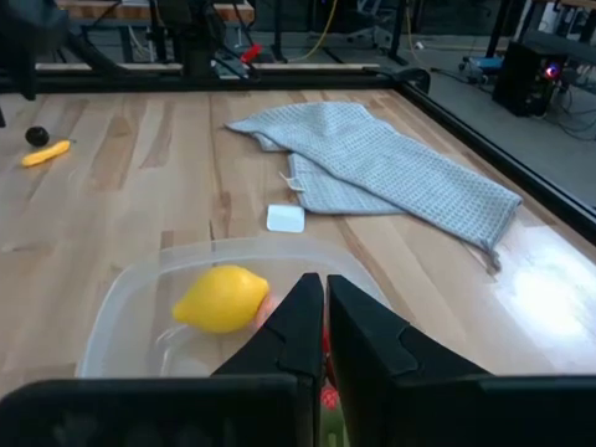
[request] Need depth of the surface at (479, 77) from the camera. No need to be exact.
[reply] The surface at (479, 77) sits about 398 cm away.
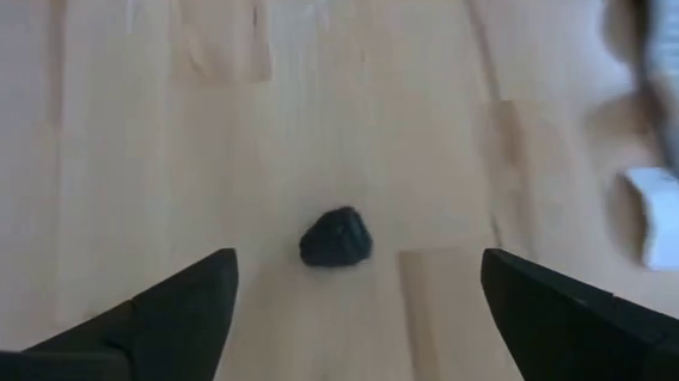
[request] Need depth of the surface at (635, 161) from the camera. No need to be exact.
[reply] The surface at (635, 161) sits about 18 cm away.
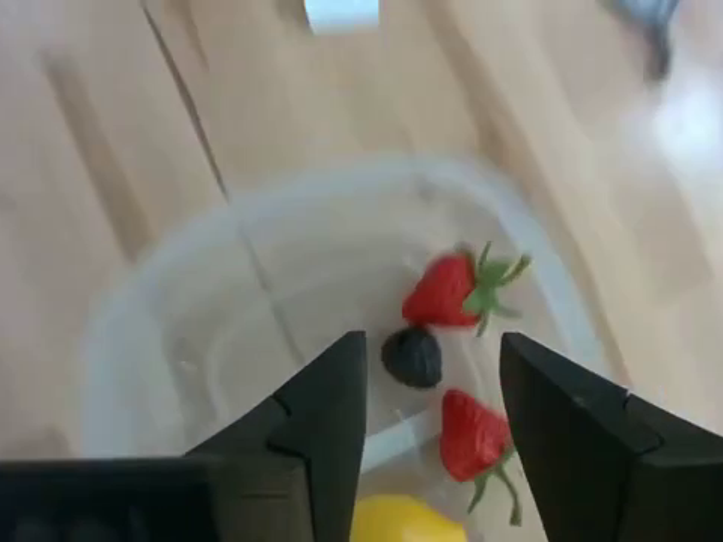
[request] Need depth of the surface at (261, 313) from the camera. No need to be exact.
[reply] The surface at (261, 313) sits about 21 cm away.
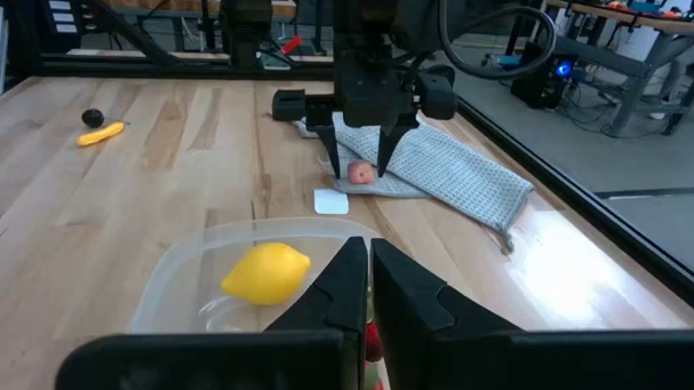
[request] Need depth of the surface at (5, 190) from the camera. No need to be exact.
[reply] The surface at (5, 190) sits about 36 cm away.
